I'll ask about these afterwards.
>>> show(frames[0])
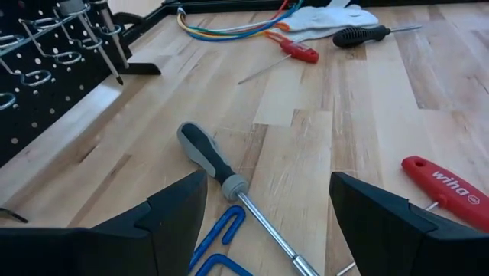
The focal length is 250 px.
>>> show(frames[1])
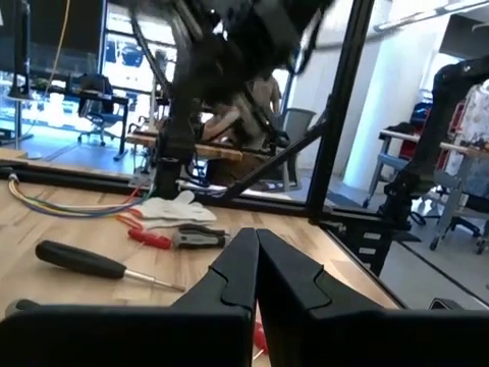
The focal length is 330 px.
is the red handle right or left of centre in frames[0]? Right.
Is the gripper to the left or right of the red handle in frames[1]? Right.
